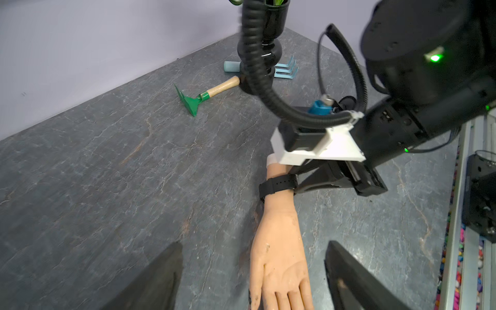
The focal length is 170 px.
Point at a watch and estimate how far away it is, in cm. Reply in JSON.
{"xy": [285, 182], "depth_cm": 26.4}
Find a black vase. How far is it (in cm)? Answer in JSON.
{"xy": [276, 13], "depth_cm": 31.7}
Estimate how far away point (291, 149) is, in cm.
14.1
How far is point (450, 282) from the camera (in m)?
0.267
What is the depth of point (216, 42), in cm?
58.0
